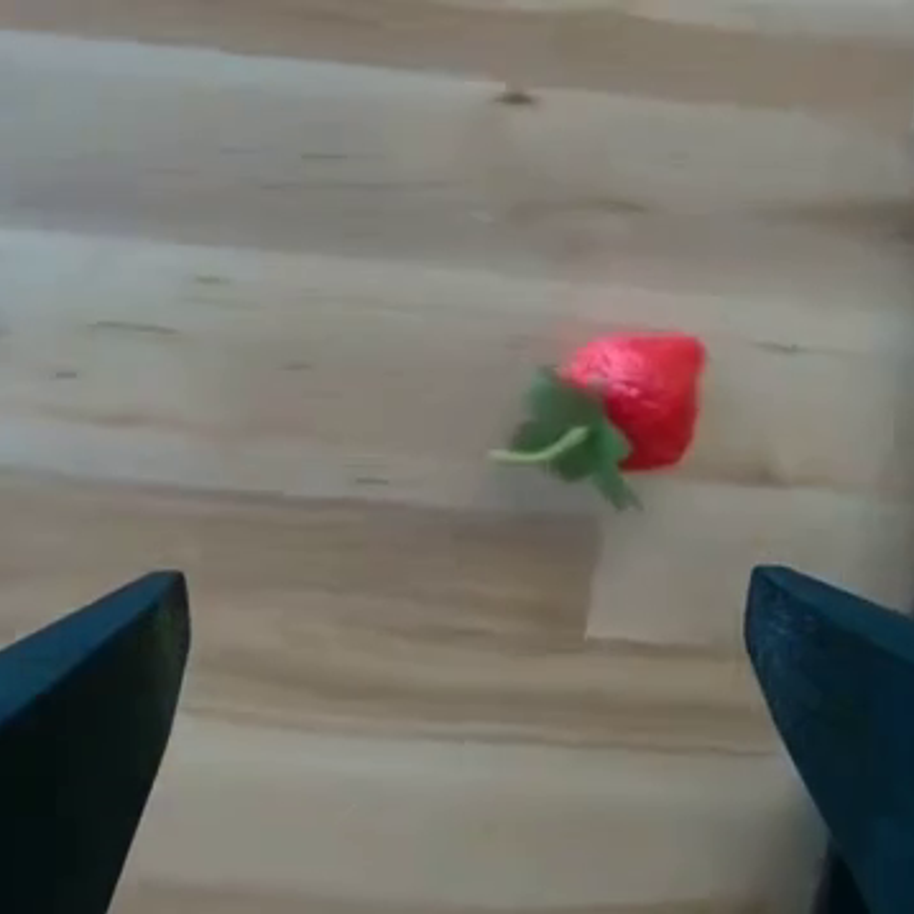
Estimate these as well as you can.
Question: What forward distance along the gripper's axis separates the fingertips from the toy strawberry located at 634,404? I need it in cm. Answer in a sentence.
Answer: The along-axis distance from the fingertips to the toy strawberry located at 634,404 works out to 8.0 cm.

Question: Looking at the image, is the toy strawberry located at 634,404 situated on the gripper's left or right? Answer in a sentence.
Answer: To reach the toy strawberry located at 634,404, the hand has to go right.

